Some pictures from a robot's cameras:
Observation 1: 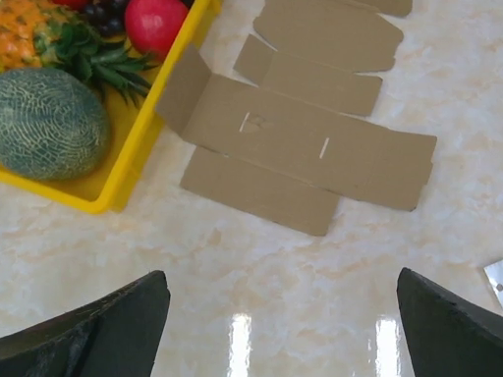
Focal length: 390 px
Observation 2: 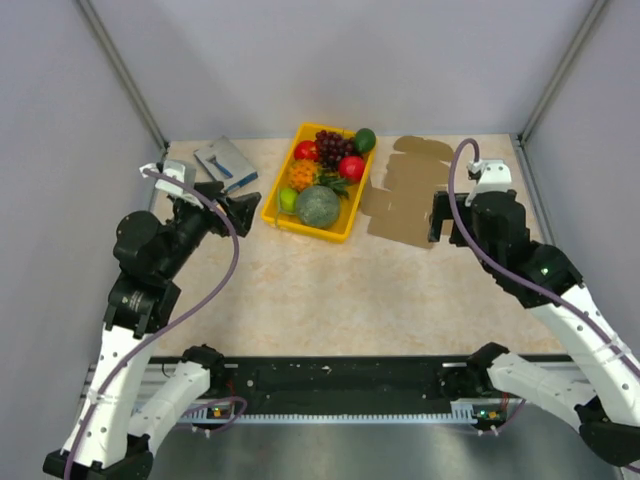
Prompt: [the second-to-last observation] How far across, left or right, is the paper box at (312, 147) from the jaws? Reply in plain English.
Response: For the paper box at (312, 147): 1.1 inches right.

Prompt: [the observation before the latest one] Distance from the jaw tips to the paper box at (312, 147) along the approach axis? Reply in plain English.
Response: About 11.5 inches along the axis.

